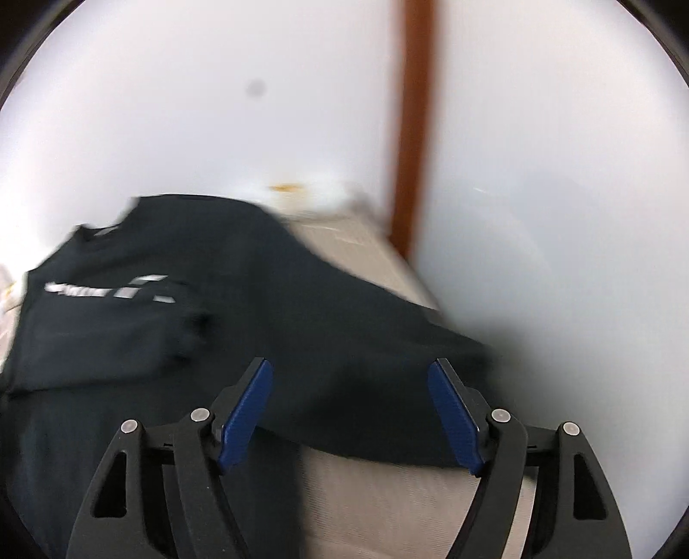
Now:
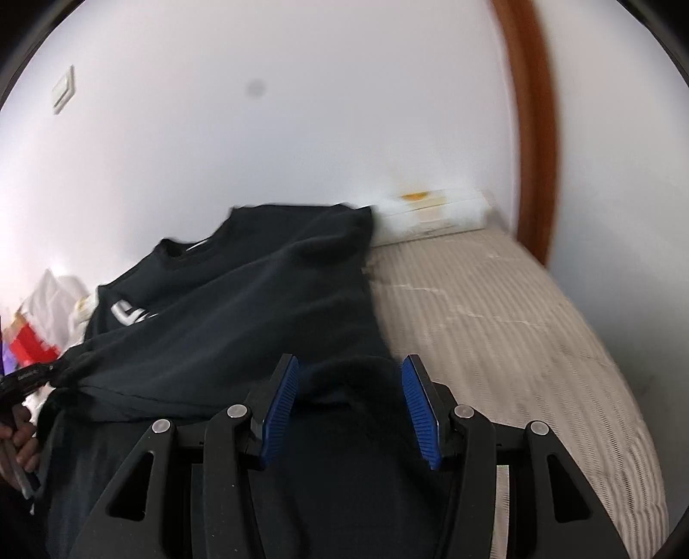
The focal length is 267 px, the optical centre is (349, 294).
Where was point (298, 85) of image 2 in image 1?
[200, 88]
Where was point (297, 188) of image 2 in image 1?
[188, 180]
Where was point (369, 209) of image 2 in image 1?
[242, 200]
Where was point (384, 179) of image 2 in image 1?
[262, 173]
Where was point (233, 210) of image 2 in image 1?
[139, 200]
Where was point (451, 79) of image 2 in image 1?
[336, 84]
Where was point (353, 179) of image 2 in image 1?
[235, 173]
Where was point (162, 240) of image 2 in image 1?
[76, 227]
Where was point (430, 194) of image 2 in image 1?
[299, 186]
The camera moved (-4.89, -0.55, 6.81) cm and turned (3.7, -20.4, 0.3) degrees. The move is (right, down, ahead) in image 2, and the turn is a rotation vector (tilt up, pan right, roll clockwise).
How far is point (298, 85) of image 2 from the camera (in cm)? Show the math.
Same point in image 1: (200, 88)
Lens distortion: too large to triangulate
Estimated depth ≈ 27.8 cm
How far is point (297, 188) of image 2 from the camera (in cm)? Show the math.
Same point in image 1: (188, 180)
Lens distortion: too large to triangulate
Estimated depth ≈ 36.8 cm
